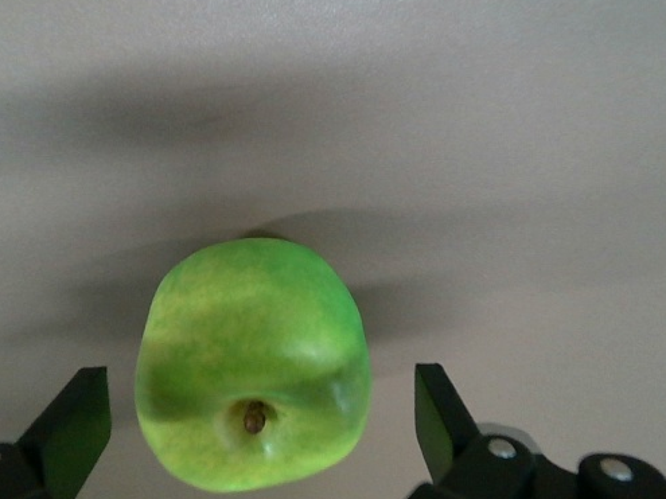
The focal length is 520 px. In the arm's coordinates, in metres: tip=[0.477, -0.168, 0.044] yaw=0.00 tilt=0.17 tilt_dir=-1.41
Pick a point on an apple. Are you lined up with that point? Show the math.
Apple: pixel (253, 379)
Going straight down, the gripper lands at: (262, 375)
Error right in the image ≈ -0.003 m
Error up in the image ≈ 0.005 m
Image right, in the arm's axes = (cos(yaw), sin(yaw)) = (cos(0.00), sin(0.00)) = (1.000, 0.000)
Image up, in the arm's axes = (-sin(yaw), cos(yaw)) = (0.000, 1.000)
Move = error right · image right + error up · image up = -0.003 · (1.000, 0.000) + 0.005 · (0.000, 1.000) = (-0.003, 0.005) m
Goal = tip + move = (0.477, -0.168) + (-0.003, 0.005) = (0.474, -0.163) m
Length of the move = √((-0.003)² + 0.005²) = 0.006 m
Lined up (within 0.02 m)? 0.006 < 0.02, so yes
